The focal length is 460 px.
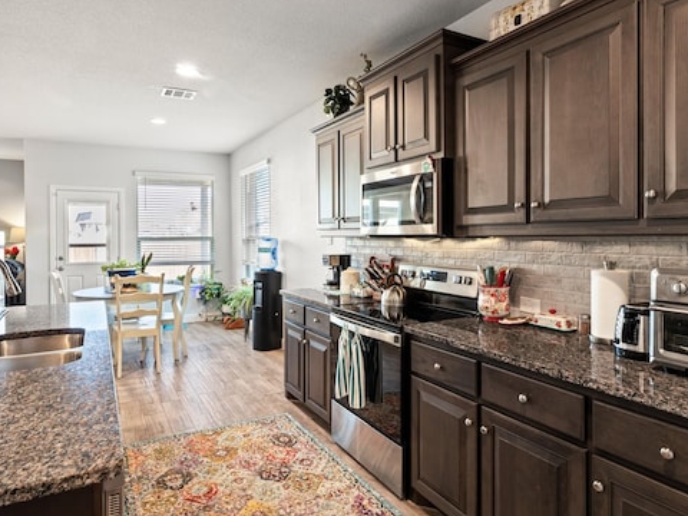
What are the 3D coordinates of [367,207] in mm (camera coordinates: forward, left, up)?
(3062, -154, 343)

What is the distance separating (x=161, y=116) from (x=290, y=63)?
2.23m

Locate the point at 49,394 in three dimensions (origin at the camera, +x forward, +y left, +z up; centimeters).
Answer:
(126, 83, -39)

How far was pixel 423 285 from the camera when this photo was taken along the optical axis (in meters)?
3.01

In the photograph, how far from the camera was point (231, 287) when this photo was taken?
7.43m

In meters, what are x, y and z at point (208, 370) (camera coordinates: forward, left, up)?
(4.55, 1.37, -1.13)

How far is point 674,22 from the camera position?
5.02 ft

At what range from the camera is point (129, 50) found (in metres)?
3.23

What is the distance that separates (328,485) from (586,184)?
6.44ft

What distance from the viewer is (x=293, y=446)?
293 centimetres

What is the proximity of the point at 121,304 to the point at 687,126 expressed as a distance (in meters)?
4.34

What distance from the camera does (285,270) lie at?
547 centimetres

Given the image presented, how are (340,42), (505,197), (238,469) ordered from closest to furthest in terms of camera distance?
(505,197) < (238,469) < (340,42)

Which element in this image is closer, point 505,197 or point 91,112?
point 505,197

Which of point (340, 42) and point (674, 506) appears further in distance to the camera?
point (340, 42)

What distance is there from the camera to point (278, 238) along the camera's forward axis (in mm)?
5658

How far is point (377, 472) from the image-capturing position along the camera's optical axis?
8.26 ft

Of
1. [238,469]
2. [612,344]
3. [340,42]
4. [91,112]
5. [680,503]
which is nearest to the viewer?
[680,503]

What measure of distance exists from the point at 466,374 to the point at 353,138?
2.02 meters

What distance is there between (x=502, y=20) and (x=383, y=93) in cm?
81

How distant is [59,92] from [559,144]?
14.1 feet

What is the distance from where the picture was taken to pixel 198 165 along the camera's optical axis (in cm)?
718

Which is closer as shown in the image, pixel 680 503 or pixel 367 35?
pixel 680 503
